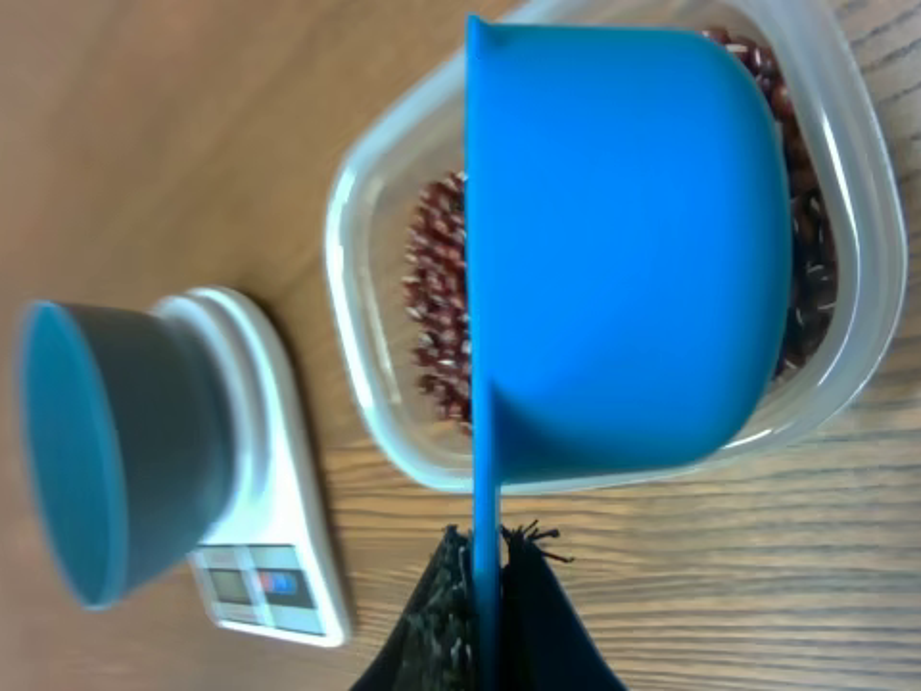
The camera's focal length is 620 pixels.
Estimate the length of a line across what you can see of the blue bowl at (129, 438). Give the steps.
Real size ≈ 13.8 cm
Edges: (107, 308), (152, 579)
Size in the image = √((152 − 107)² + (579 − 308)²) = 275 px
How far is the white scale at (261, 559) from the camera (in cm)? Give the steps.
Real size ≈ 21.7 cm
Edges: (202, 289), (280, 637)
Size in the image = √((280 − 202)² + (637 − 289)²) = 357 px
Distance = focal length × real size ÷ size in the image = 620 × 21.7 ÷ 357 = 37.7 cm
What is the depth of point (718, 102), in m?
0.098
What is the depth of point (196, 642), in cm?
50.0
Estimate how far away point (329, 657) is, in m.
0.374
